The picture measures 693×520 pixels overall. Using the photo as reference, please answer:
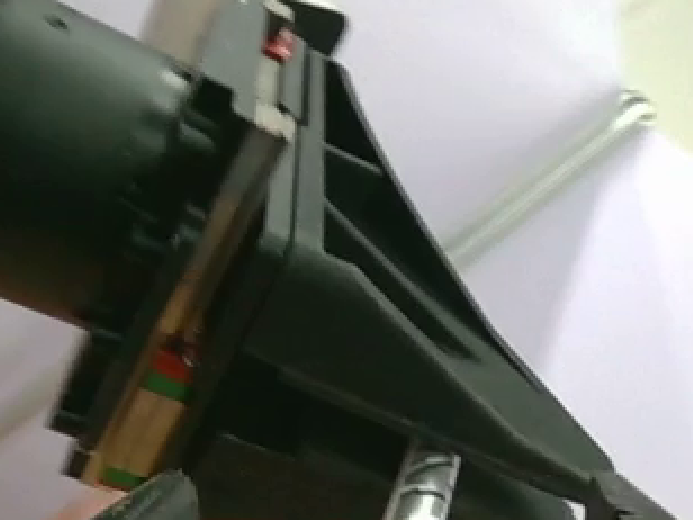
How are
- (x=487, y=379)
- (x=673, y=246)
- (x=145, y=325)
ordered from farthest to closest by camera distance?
1. (x=673, y=246)
2. (x=487, y=379)
3. (x=145, y=325)

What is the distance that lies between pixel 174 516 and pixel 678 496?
2.408 feet

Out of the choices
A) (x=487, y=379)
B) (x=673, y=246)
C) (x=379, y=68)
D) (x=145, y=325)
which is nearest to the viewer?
(x=145, y=325)

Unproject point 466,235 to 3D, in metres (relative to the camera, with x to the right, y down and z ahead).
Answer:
(0.122, -0.023, 0.974)

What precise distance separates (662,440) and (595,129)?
33.9 centimetres

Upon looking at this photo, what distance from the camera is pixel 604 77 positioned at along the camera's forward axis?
972 millimetres

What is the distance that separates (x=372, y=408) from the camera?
0.162m

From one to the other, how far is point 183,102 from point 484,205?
2.673 ft

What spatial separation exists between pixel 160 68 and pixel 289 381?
0.064 meters

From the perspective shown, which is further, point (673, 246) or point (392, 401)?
point (673, 246)

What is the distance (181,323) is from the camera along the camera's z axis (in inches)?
6.26

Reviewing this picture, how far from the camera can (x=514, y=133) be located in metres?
0.942

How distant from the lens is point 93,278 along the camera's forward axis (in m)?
0.173

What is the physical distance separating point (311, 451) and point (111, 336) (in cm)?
4.0

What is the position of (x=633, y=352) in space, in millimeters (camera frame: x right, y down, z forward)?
(265, 85, 871)

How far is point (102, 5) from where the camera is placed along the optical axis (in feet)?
2.106

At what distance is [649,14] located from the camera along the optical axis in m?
1.354

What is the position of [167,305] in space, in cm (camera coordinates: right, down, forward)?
(-2.8, 0.7, 15.6)

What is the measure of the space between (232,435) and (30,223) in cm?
4.9

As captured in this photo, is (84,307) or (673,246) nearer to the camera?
(84,307)

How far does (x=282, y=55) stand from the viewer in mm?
204

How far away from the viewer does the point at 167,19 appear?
0.263 m
